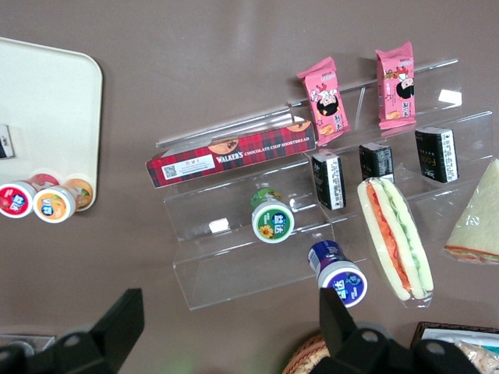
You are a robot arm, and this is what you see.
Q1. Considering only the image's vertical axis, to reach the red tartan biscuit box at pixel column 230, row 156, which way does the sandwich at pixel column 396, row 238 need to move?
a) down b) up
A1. b

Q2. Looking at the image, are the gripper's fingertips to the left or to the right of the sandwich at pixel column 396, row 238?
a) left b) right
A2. a

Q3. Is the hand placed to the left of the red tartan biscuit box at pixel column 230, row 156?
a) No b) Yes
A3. a

